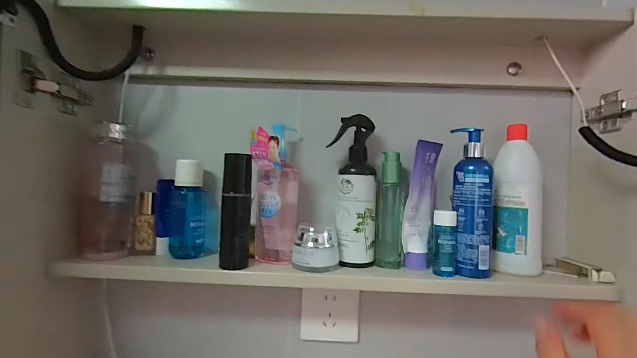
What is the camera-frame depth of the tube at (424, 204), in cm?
43.4
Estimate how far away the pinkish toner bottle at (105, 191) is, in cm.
43.2
